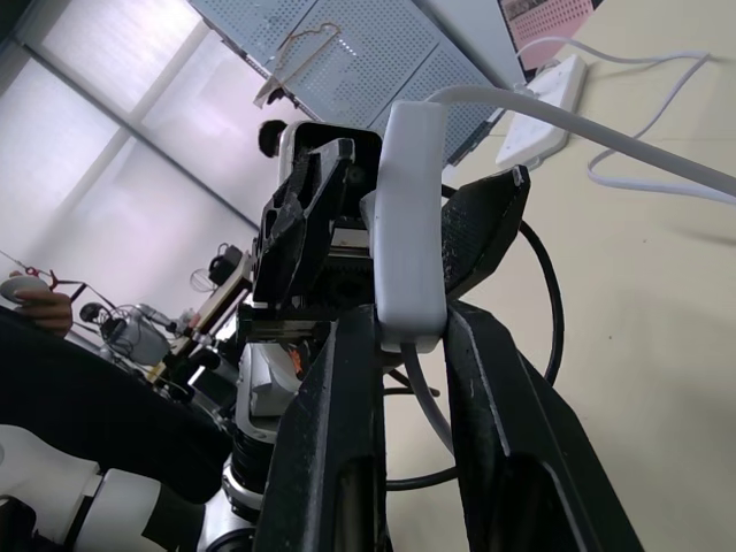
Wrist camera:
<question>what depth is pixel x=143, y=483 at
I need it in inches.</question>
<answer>12.5 inches.</answer>
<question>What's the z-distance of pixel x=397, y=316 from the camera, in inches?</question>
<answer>3.5 inches.</answer>
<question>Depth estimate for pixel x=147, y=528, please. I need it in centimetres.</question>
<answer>29.2 centimetres.</answer>
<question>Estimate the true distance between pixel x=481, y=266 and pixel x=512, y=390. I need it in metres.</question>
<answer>0.057 metres.</answer>
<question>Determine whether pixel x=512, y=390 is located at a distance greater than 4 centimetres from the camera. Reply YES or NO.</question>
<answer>YES.</answer>
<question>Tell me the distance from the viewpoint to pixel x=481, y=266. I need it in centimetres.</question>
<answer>11.9 centimetres.</answer>
